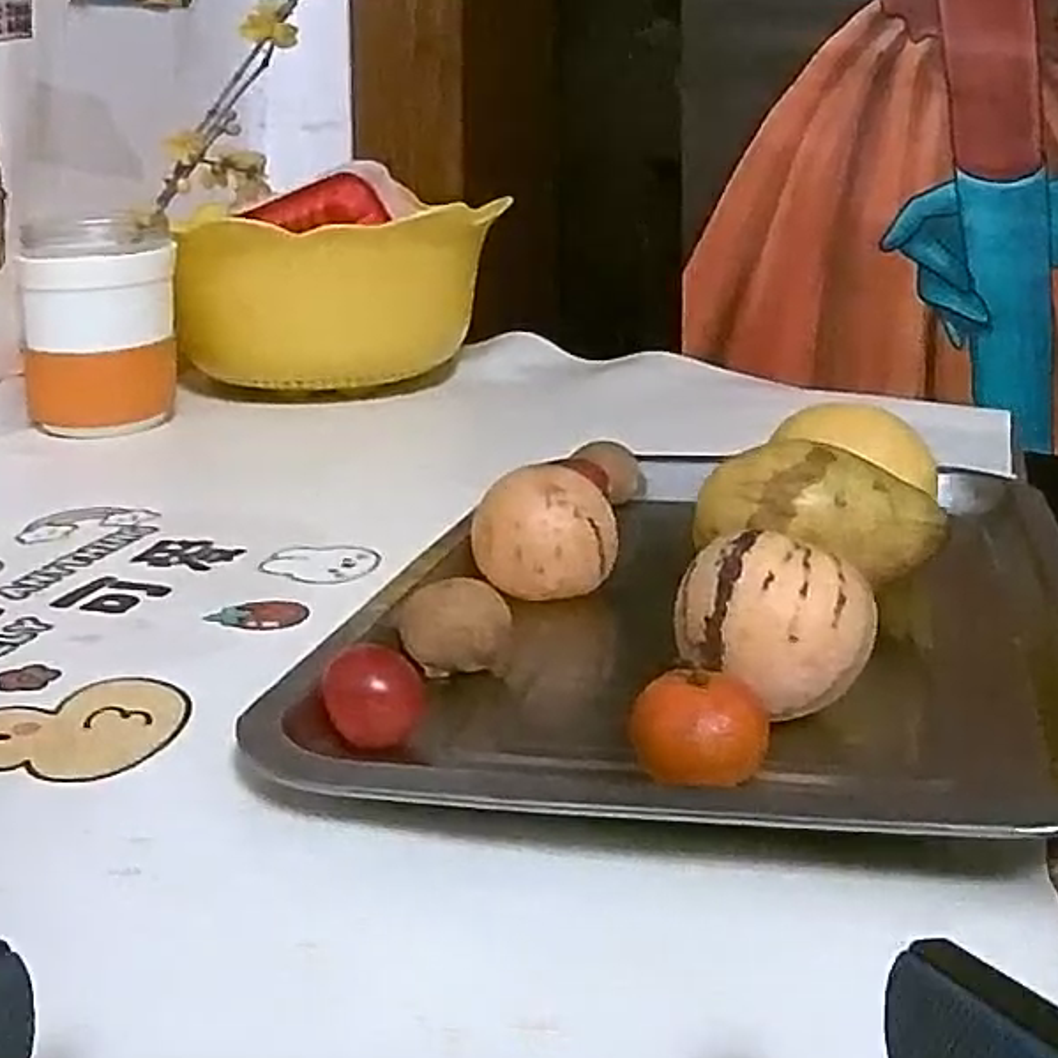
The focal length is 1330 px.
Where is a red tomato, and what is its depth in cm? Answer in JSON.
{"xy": [375, 698], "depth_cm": 31.0}
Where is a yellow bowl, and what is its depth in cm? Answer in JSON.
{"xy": [331, 301], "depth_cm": 67.6}
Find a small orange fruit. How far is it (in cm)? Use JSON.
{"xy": [696, 725], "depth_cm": 27.6}
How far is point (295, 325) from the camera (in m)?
0.685
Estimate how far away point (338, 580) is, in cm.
44.1
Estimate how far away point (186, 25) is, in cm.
76.0
